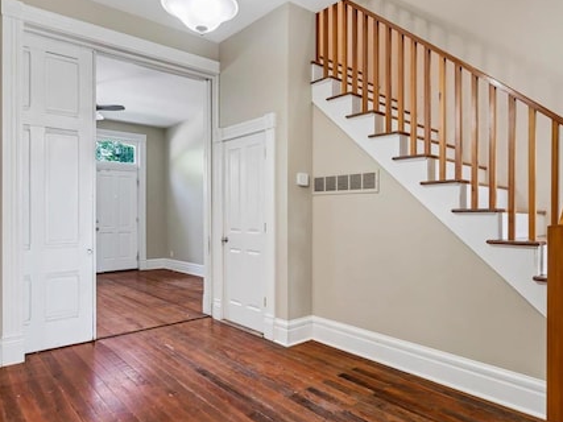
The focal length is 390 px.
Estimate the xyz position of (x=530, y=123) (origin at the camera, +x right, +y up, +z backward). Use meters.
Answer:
(1.56, 0.55, -2.30)

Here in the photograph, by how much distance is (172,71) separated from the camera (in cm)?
451

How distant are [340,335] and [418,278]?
1017 mm

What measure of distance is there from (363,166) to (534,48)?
1.86 metres

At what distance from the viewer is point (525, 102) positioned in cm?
235

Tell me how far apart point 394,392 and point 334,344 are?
1.01 meters

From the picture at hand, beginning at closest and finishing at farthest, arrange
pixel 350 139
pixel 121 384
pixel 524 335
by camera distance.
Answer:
pixel 524 335 → pixel 121 384 → pixel 350 139

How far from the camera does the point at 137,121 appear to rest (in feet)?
27.6

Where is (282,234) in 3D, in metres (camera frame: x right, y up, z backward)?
(0.03, -0.22, -3.80)

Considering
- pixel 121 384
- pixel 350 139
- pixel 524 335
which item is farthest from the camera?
pixel 350 139

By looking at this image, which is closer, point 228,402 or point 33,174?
point 228,402

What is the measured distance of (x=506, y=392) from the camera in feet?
8.00

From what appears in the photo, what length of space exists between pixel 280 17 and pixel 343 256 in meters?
2.41

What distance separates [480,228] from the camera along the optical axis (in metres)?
2.59

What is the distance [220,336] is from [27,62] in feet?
10.0

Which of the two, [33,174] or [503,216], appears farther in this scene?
[33,174]

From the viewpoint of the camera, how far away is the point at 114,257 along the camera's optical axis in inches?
330

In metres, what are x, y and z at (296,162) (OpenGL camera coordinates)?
(0.16, 0.47, -3.82)

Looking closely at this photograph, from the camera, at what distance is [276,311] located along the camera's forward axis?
3.84m

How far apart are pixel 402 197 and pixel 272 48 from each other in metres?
2.03

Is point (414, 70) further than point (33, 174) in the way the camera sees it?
No

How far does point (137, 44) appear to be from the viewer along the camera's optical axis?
410 centimetres

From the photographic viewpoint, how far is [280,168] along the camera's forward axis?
3.83 meters
